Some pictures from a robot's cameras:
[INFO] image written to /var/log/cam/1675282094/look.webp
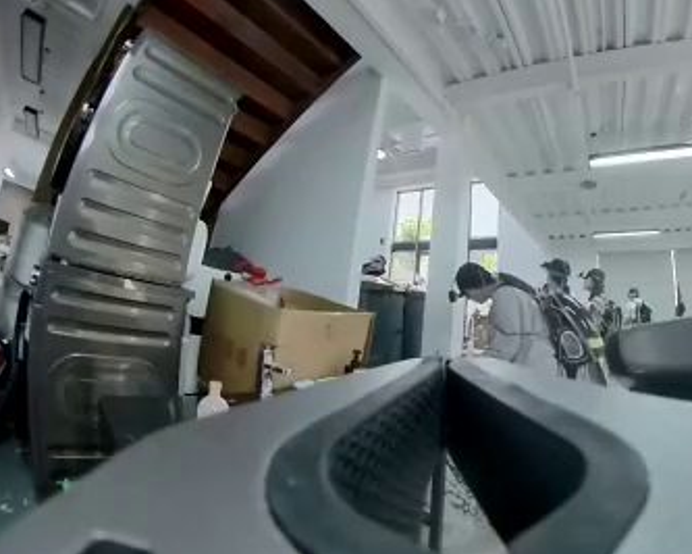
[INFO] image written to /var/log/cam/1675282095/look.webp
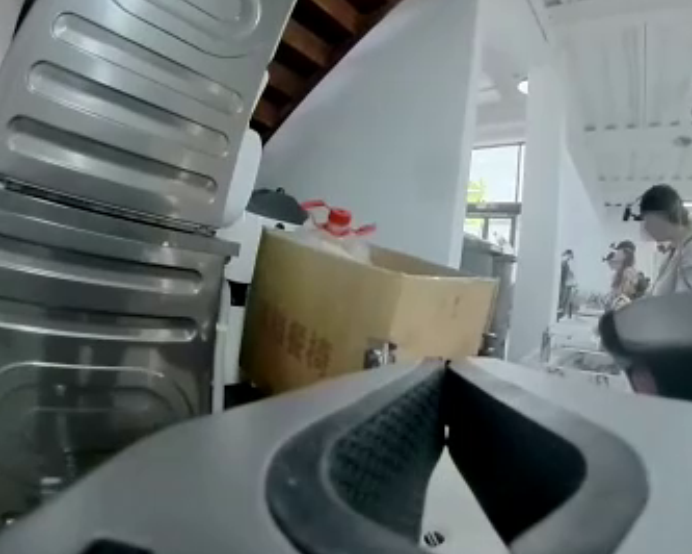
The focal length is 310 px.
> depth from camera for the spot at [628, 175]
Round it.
3.2m from the camera.
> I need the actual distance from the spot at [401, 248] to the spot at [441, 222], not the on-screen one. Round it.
It comes to 0.2m.
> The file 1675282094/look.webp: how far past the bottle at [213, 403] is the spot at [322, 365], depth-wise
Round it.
It's 0.6m farther away.
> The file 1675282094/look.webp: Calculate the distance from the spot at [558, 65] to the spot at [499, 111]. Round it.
About 0.8m apart.
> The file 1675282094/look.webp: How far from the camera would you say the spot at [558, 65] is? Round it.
1.5m from the camera.
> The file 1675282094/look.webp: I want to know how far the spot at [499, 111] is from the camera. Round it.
Close to 2.3m.
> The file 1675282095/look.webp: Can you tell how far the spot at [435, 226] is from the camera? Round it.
Somewhere near 1.2m.
